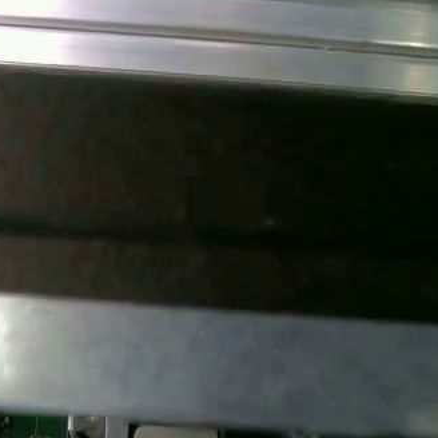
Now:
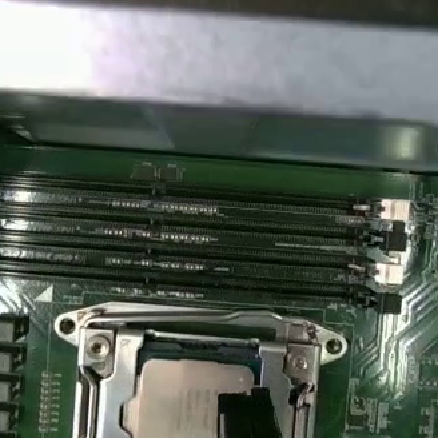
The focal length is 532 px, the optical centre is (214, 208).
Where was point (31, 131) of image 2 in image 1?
hidden
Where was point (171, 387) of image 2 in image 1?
out of view
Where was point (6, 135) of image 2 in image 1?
out of view
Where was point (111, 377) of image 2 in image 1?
out of view
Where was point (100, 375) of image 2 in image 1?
out of view
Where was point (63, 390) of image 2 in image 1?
out of view
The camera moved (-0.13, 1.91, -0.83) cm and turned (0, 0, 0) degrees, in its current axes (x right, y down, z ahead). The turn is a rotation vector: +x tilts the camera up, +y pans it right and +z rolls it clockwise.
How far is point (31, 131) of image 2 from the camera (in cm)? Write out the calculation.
Match in image 1: hidden, so can't triangulate
Depth: about 18.1 cm
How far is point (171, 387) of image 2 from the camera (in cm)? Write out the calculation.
Match in image 1: out of view, so can't triangulate
Depth: about 17.9 cm
